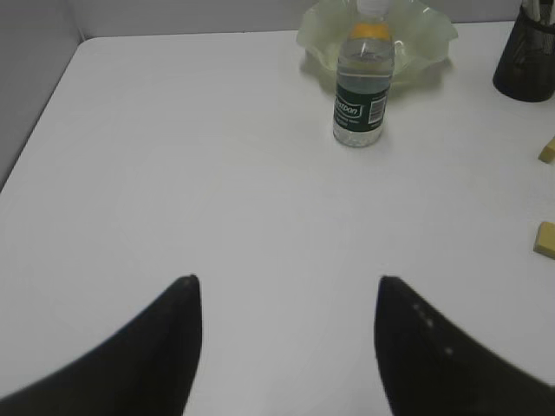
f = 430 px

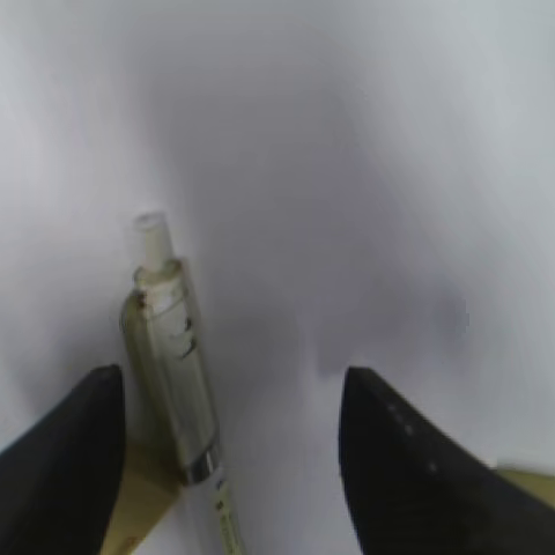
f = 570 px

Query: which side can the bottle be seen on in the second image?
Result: Left.
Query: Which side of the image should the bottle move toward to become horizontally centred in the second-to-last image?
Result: Left.
